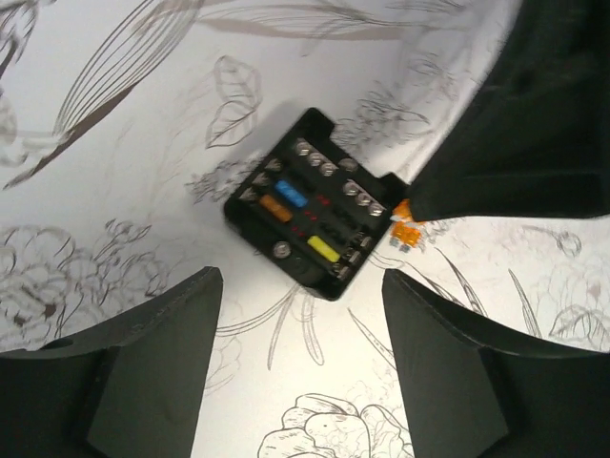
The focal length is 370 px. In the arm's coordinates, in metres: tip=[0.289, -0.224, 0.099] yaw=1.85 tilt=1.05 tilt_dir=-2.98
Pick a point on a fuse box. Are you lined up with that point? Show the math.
Fuse box: pixel (310, 207)
Spot straight below the gripper: (265, 281)
Gap right in the image ≈ 0.024 m
Gap up in the image ≈ 0.044 m
Image right, in the arm's axes = (cos(yaw), sin(yaw)) = (cos(1.85), sin(1.85)) = (-0.276, 0.961)
Image up, in the arm's axes = (-sin(yaw), cos(yaw)) = (-0.961, -0.276)
Move = gap right × image right + gap up × image up = 0.024 × (-0.276, 0.961) + 0.044 × (-0.961, -0.276) = (-0.049, 0.011) m
Goal = tip + move = (0.289, -0.224) + (-0.049, 0.011) = (0.240, -0.213) m
Length of the move = √((-0.049)² + 0.011²) = 0.050 m
Lined up (within 0.02 m)? 0.050 ≥ 0.02, so no
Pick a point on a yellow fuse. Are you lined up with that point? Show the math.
Yellow fuse: pixel (316, 242)
Spot straight below the gripper: (265, 281)
Gap right in the image ≈ 0.026 m
Gap up in the image ≈ 0.022 m
Image right, in the arm's axes = (cos(yaw), sin(yaw)) = (cos(1.85), sin(1.85)) = (-0.276, 0.961)
Image up, in the arm's axes = (-sin(yaw), cos(yaw)) = (-0.961, -0.276)
Move = gap right × image right + gap up × image up = 0.026 × (-0.276, 0.961) + 0.022 × (-0.961, -0.276) = (-0.028, 0.019) m
Goal = tip + move = (0.289, -0.224) + (-0.028, 0.019) = (0.261, -0.205) m
Length of the move = √((-0.028)² + 0.019²) = 0.034 m
Lined up (within 0.02 m)? 0.034 ≥ 0.02, so no
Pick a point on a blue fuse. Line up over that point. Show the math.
Blue fuse: pixel (291, 195)
Spot straight below the gripper: (265, 281)
Gap right in the image ≈ 0.011 m
Gap up in the image ≈ 0.049 m
Image right, in the arm's axes = (cos(yaw), sin(yaw)) = (cos(1.85), sin(1.85)) = (-0.276, 0.961)
Image up, in the arm's axes = (-sin(yaw), cos(yaw)) = (-0.961, -0.276)
Move = gap right × image right + gap up × image up = 0.011 × (-0.276, 0.961) + 0.049 × (-0.961, -0.276) = (-0.050, -0.003) m
Goal = tip + move = (0.289, -0.224) + (-0.050, -0.003) = (0.239, -0.227) m
Length of the move = √((-0.050)² + (-0.003)²) = 0.050 m
Lined up before moving (within 0.02 m)? 0.050 ≥ 0.02, so no
